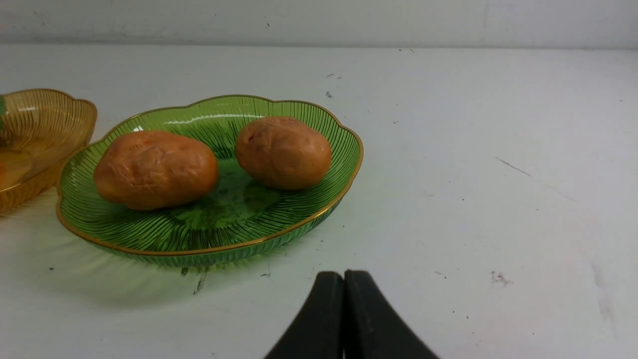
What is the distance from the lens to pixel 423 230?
365 mm

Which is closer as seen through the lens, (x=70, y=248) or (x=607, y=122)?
(x=70, y=248)

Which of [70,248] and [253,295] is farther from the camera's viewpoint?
[70,248]

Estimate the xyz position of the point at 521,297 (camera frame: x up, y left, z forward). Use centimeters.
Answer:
(-7.4, -12.9, 30.5)

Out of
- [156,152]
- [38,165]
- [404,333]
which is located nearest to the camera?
[404,333]

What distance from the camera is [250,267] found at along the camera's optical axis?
1.102 ft

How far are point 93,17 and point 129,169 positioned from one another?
54.5cm

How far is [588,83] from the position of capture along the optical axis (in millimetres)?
587

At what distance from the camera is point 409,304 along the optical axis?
302 millimetres

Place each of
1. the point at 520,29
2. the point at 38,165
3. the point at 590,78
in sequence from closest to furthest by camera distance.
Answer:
the point at 38,165, the point at 590,78, the point at 520,29

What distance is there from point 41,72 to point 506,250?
69.7 centimetres

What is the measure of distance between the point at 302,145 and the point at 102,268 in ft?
0.580

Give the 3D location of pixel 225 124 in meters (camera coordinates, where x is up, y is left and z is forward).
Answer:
(0.065, 0.106, 0.461)

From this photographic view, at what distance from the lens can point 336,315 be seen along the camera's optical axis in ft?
0.299

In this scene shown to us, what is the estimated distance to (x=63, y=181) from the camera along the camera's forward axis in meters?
0.364

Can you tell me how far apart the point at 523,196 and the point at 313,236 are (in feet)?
0.616

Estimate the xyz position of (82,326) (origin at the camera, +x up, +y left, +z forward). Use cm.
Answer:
(-9.0, 16.0, 29.5)

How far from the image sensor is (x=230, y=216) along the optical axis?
0.384 m

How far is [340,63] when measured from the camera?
676mm

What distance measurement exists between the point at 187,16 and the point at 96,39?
0.176m

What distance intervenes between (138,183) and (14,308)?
0.116m

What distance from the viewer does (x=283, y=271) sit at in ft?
1.085

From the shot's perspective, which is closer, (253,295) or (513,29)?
(253,295)
